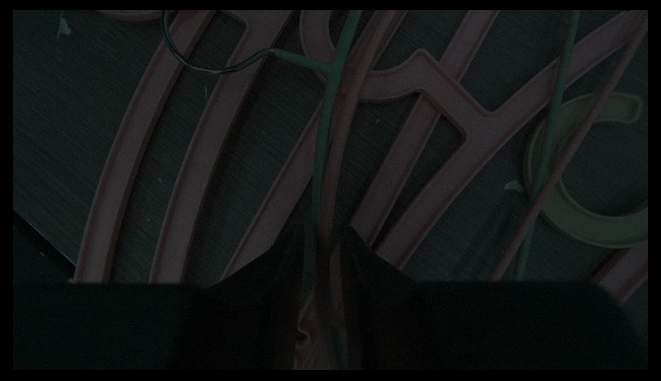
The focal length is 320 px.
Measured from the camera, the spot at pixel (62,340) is 3.1 centimeters away.
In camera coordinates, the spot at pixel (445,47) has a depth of 18.1 centimeters.
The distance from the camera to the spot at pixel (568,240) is 17.2 centimeters.
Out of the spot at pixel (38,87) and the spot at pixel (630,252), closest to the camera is the spot at pixel (630,252).
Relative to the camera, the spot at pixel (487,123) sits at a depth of 17.0 centimeters.
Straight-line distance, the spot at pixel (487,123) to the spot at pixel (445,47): 5.0 centimeters.
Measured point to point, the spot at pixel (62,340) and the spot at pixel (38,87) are 23.0 centimeters apart.
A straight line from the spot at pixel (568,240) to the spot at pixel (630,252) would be 2.8 centimeters long.
